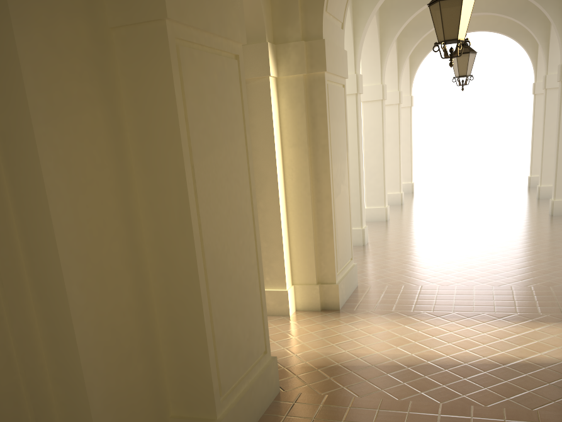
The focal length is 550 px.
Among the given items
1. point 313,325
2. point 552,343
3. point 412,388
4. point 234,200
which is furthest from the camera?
point 313,325

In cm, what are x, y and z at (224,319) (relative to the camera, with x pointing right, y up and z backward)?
(-50, -95, -480)

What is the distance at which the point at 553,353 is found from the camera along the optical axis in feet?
21.0

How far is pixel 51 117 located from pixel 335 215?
5731mm

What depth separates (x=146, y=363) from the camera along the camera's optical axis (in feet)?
14.4

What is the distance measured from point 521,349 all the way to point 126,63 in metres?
5.42

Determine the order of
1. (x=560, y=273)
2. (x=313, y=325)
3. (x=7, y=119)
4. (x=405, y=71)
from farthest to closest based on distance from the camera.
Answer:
(x=405, y=71), (x=560, y=273), (x=313, y=325), (x=7, y=119)

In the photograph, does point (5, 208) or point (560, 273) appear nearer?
point (5, 208)

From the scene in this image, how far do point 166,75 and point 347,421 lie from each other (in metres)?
3.48

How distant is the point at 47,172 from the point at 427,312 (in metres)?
6.25

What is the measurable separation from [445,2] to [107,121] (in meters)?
3.83

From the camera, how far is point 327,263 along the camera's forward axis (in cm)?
877

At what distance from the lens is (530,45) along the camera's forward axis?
22565 millimetres

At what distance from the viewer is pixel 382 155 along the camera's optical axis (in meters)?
17.3

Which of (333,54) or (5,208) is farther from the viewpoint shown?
(333,54)

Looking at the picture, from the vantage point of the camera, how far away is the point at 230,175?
16.7ft

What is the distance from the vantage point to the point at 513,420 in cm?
493

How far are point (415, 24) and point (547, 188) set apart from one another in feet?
23.6

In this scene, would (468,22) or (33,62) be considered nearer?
(33,62)

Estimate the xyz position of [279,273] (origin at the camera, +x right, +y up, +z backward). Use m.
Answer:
(-0.03, -0.98, -8.63)

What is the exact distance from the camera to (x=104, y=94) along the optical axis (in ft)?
13.7

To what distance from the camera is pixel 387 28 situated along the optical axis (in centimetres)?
1679

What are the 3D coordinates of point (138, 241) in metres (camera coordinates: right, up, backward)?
(-1.14, -0.24, -4.43)
